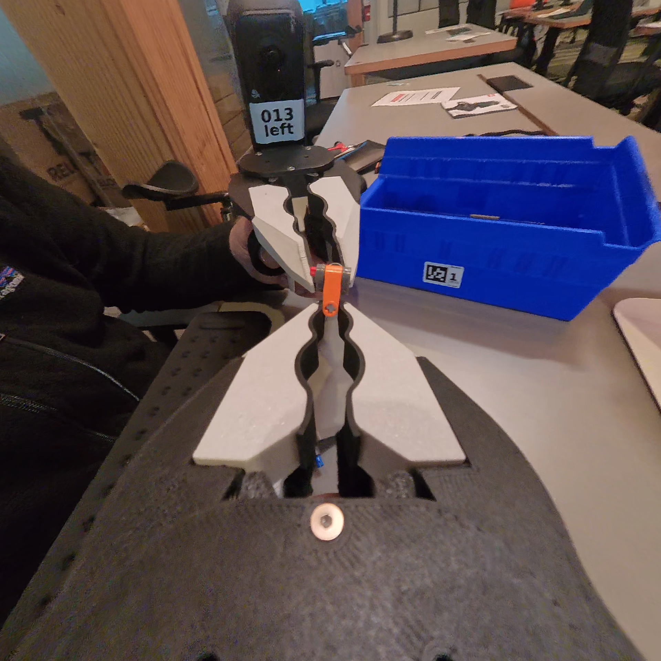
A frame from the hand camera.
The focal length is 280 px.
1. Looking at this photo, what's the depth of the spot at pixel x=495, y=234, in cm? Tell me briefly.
The z-distance from the camera to the spot at pixel x=495, y=234 is 24.3cm.
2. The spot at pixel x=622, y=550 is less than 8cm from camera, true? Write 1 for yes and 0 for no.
0
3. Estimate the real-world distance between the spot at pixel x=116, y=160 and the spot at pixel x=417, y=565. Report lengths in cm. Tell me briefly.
The 3D distance between the spot at pixel x=116, y=160 and the spot at pixel x=417, y=565 comes to 70.1cm.
